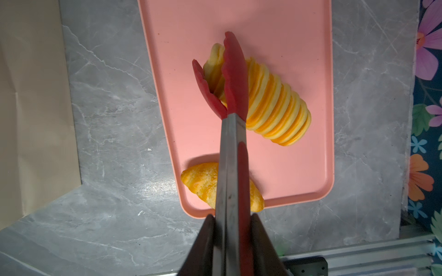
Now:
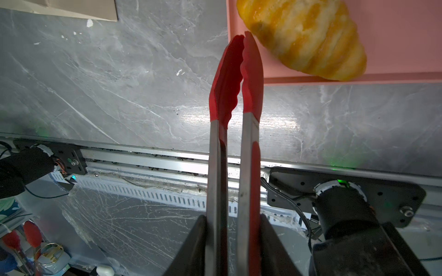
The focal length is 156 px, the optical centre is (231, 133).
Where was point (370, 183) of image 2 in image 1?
[295, 267]
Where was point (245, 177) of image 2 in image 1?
moved
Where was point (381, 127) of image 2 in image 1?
[288, 227]
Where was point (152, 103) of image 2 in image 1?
[114, 239]
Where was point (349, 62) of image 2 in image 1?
[252, 207]
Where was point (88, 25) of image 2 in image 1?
hidden
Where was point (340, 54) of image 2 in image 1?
hidden
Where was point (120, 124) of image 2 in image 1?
[76, 265]
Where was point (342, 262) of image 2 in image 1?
moved
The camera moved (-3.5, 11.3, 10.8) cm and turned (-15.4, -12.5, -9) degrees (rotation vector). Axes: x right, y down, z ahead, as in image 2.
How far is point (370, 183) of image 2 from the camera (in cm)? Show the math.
Same point in image 1: (295, 267)
Lens distortion: small, but non-square pixels can throw off triangulation
Depth by eye ≈ 21.2 cm
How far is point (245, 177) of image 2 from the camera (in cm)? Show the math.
Same point in image 1: it moved, so can't triangulate
Depth by eye ≈ 8.9 cm
